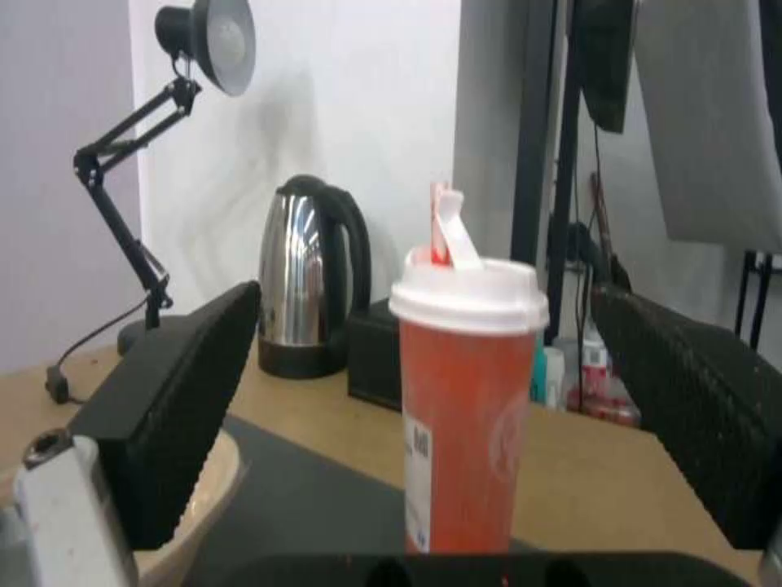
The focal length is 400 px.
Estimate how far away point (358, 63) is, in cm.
65.9
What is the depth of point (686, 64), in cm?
124.8
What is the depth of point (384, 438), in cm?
48.4
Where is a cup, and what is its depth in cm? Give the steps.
Location: (465, 409)
Endpoints: (401, 369), (531, 369)
Span in pixels = 531 - 401 = 130 px
True span ≈ 6.5 cm
Distance from the camera = focal length * true span / span in pixels = 400 * 6.5 / 130 = 20.0 cm
